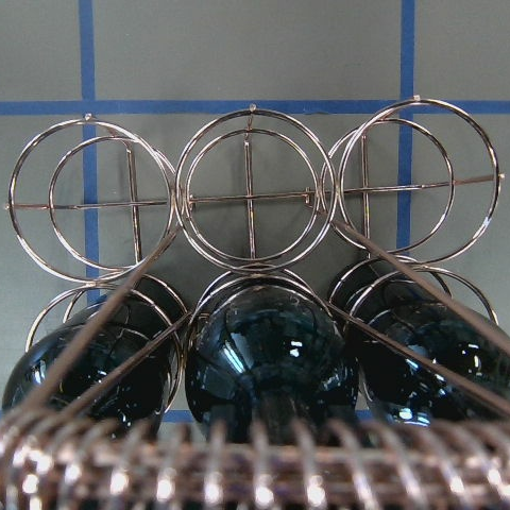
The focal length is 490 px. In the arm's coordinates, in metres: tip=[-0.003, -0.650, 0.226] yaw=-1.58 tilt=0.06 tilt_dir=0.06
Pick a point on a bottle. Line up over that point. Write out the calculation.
Bottle: at (403, 392)
Spot straight below the gripper: (282, 432)
Offset right in the image ≈ 0.059 m
Offset up in the image ≈ -0.006 m, ignoring height (the point only appears above the landing spot because of the viewpoint)
Image right, in the arm's axes = (cos(yaw), sin(yaw)) = (cos(-1.58), sin(-1.58)) = (-0.009, -1.000)
Image up, in the arm's axes = (-sin(yaw), cos(yaw)) = (1.000, -0.009)
Move = offset right × image right + offset up × image up = 0.059 × (-0.009, -1.000) + (-0.006) × (1.000, -0.009) = (-0.007, -0.059) m
New position = tip + move = (-0.003, -0.650) + (-0.007, -0.059) = (-0.010, -0.709) m
Distance to move = √((-0.007)² + (-0.059)²) = 0.059 m
Already lined up (within 0.02 m)? 0.059 ≥ 0.02, so no
